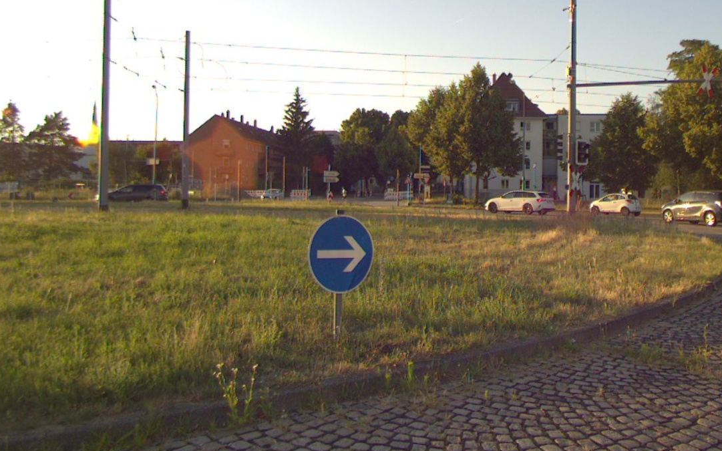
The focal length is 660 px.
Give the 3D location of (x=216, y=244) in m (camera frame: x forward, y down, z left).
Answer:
(10.51, 0.27, 2.23)

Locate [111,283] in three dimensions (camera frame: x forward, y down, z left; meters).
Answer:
(7.39, 0.59, 2.67)

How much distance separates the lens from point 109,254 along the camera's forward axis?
9.55 m

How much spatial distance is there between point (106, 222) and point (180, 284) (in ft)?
24.6

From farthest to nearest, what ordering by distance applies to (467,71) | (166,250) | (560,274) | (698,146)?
(467,71) > (698,146) > (166,250) > (560,274)

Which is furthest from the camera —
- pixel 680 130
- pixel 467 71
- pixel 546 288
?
pixel 467 71

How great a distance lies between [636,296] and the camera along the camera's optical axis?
715 cm

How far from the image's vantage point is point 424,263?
29.4ft

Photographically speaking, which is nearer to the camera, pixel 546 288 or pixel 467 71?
pixel 546 288

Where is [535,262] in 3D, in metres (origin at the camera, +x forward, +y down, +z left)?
(9.81, 0.53, -2.65)

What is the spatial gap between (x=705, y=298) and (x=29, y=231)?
1120cm

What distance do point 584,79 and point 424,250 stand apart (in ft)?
57.9

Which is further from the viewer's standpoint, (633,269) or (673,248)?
(673,248)

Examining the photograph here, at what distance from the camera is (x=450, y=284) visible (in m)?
7.32

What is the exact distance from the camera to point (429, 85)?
6877 cm

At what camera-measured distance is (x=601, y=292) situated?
731cm

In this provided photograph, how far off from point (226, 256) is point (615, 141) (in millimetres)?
53899

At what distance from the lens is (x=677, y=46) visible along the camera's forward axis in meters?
50.9

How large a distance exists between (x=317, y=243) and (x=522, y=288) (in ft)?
10.1

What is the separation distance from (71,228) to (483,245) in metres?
7.67

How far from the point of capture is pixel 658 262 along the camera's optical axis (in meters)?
9.95

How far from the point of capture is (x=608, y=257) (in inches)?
421

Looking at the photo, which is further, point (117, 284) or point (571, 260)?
point (571, 260)
